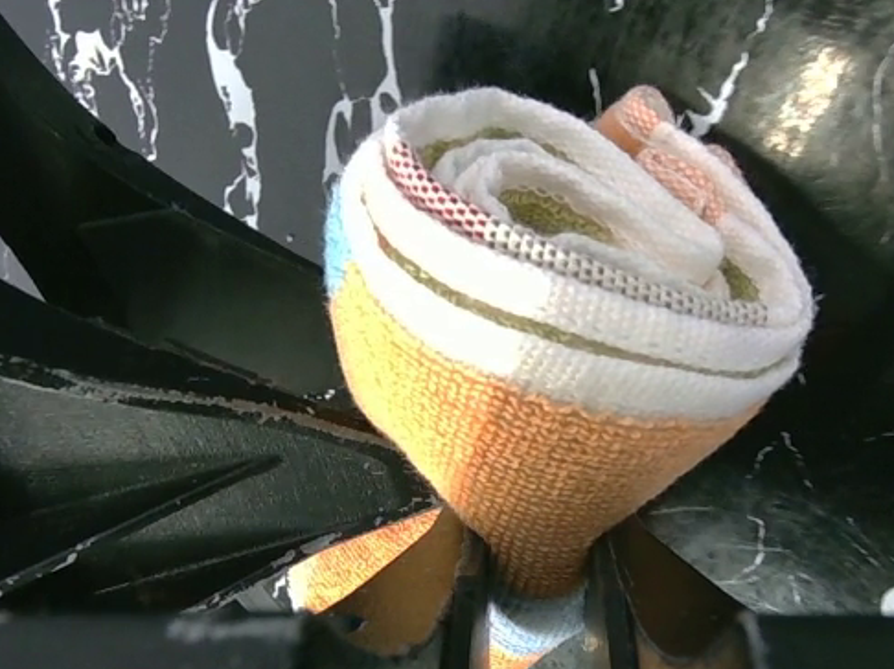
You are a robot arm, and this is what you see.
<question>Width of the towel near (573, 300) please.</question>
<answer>about 6.6 cm</answer>
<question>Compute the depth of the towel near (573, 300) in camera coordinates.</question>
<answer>about 8.3 cm</answer>
